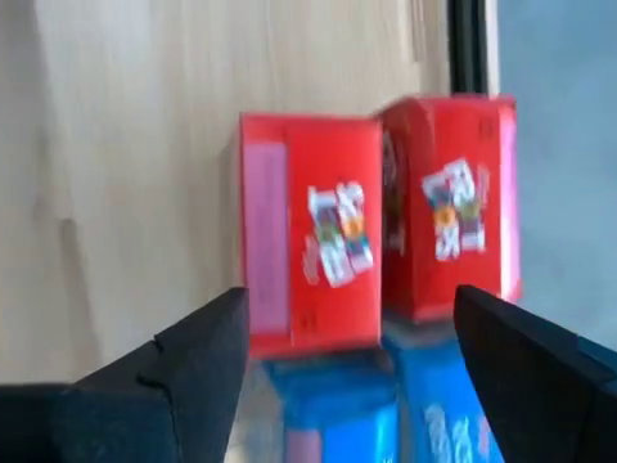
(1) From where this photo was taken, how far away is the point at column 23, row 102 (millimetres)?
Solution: 248 mm
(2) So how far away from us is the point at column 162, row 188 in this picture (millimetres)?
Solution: 228 mm
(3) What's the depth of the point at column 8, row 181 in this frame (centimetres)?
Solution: 24.8 cm
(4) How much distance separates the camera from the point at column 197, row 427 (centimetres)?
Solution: 7.1 cm
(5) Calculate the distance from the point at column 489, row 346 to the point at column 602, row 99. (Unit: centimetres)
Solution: 174.1 cm
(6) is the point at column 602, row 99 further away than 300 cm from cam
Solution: no
